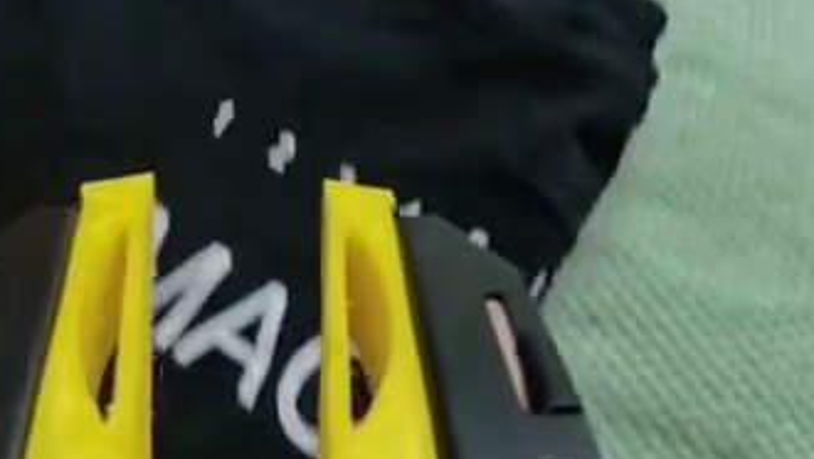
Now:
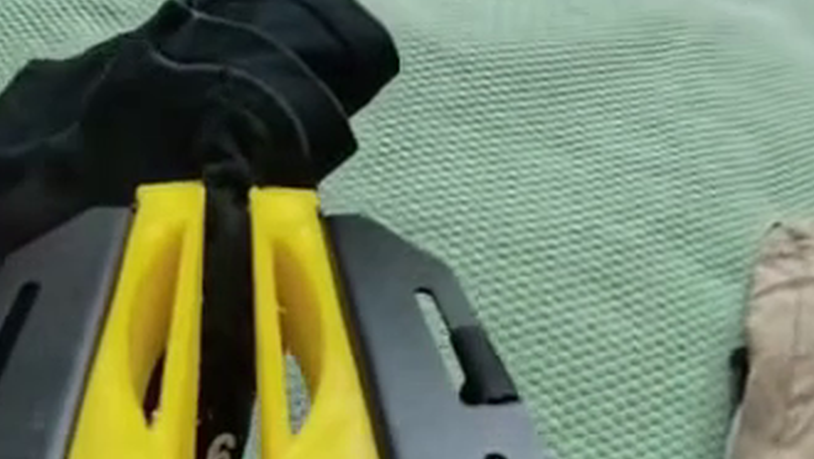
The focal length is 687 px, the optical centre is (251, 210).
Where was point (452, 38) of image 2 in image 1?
out of view
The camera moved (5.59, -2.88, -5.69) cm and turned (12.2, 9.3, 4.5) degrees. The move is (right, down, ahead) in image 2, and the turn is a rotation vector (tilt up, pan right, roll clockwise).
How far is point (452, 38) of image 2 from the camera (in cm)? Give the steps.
In image 1: out of view, so can't triangulate
Estimated depth ≈ 46.7 cm
